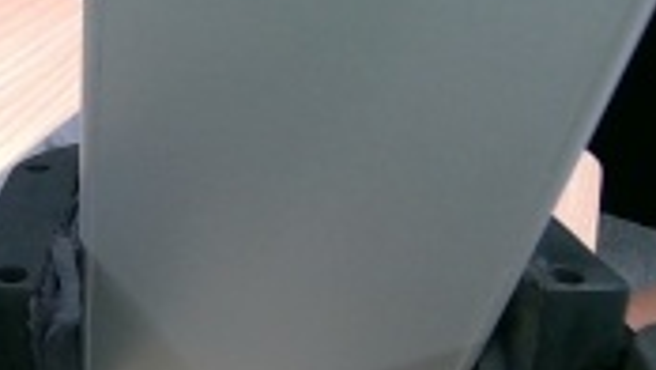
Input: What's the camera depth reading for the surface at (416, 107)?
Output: 7.1 centimeters
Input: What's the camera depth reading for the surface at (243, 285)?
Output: 8.3 centimeters
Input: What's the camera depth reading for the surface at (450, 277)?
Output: 8.1 centimeters
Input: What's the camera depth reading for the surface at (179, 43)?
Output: 6.8 centimeters
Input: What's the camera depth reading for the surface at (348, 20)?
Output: 6.7 centimeters
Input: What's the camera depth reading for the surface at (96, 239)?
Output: 8.0 centimeters
